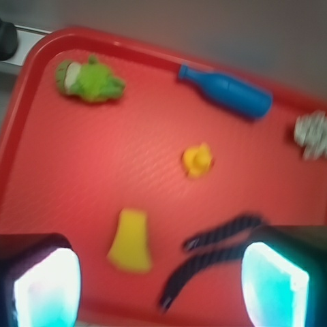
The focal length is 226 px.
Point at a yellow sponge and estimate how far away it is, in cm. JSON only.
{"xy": [130, 239], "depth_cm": 22.0}
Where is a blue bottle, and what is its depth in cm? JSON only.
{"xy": [226, 91], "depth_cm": 25.2}
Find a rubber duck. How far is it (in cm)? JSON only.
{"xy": [197, 159], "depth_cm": 24.4}
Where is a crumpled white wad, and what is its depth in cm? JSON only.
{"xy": [320, 135], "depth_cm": 25.5}
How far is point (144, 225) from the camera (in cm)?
22.4
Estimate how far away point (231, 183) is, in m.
0.265
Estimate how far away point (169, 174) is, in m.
0.258
